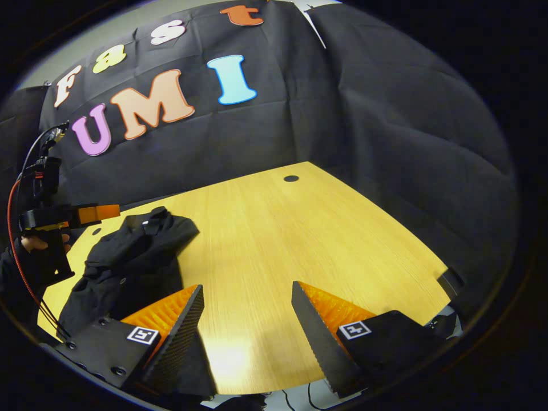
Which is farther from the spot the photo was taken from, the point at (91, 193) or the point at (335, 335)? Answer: the point at (91, 193)
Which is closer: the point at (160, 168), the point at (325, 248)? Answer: the point at (325, 248)
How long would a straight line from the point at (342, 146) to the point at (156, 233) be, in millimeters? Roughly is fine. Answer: 885 mm
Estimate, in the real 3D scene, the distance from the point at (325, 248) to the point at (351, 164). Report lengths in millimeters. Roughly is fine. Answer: 721 mm
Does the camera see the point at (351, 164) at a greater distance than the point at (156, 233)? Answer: yes
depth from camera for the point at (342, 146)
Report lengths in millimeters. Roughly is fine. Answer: 851 mm
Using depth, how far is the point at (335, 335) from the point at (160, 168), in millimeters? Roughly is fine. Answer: 954 mm
